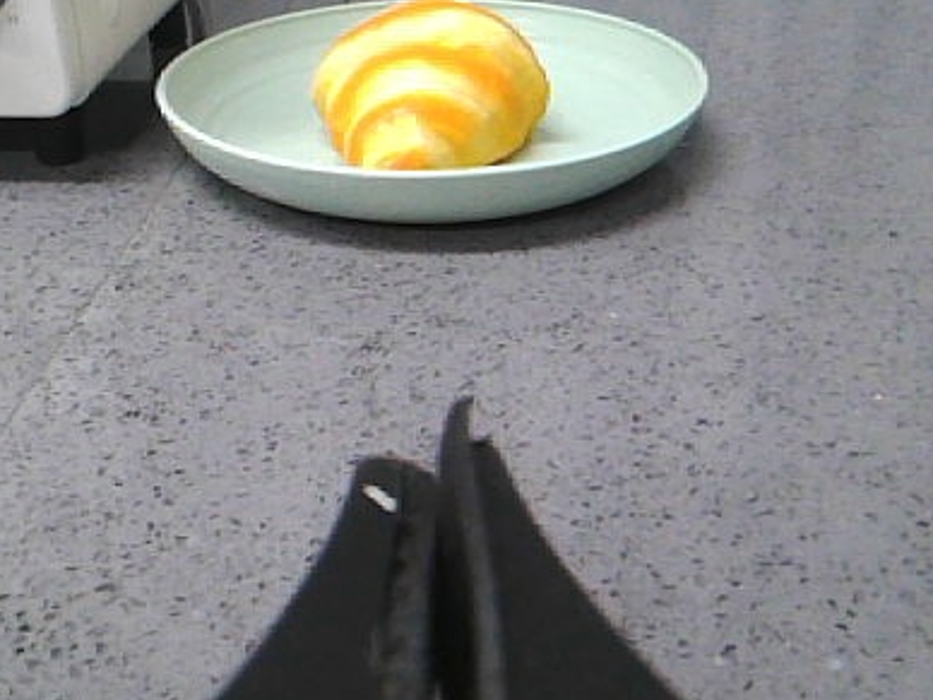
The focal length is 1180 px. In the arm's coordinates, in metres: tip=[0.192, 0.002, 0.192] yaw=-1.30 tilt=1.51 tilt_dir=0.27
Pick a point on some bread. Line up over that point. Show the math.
Bread: pixel (429, 87)
Where the gripper would land: below the image
Offset right in the image ≈ -0.001 m
Offset up in the image ≈ 0.274 m
Image right, in the arm's axes = (cos(yaw), sin(yaw)) = (cos(-1.30), sin(-1.30)) = (0.267, -0.964)
Image up, in the arm's axes = (-sin(yaw), cos(yaw)) = (0.964, 0.267)
Move = offset right · image right + offset up · image up = -0.001 · (0.267, -0.964) + 0.274 · (0.964, 0.267) = (0.264, 0.074) m
Target = tip + move = (0.192, 0.002) + (0.264, 0.074) = (0.456, 0.076) m
Length of the move = √(0.264² + 0.074²) = 0.274 m
Already lined up (within 0.02 m)? 0.274 ≥ 0.02, so no
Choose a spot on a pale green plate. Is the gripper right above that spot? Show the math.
Pale green plate: pixel (624, 116)
Where the gripper would land: below the image
Offset right in the image ≈ 0.070 m
Offset up in the image ≈ 0.324 m
Image right, in the arm's axes = (cos(yaw), sin(yaw)) = (cos(-1.30), sin(-1.30)) = (0.267, -0.964)
Image up, in the arm's axes = (-sin(yaw), cos(yaw)) = (0.964, 0.267)
Move = offset right · image right + offset up · image up = 0.070 · (0.267, -0.964) + 0.324 · (0.964, 0.267) = (0.331, 0.019) m
Target = tip + move = (0.192, 0.002) + (0.331, 0.019) = (0.523, 0.021) m
Length of the move = √(0.331² + 0.019²) = 0.332 m
Lined up (within 0.02 m)? 0.332 ≥ 0.02, so no
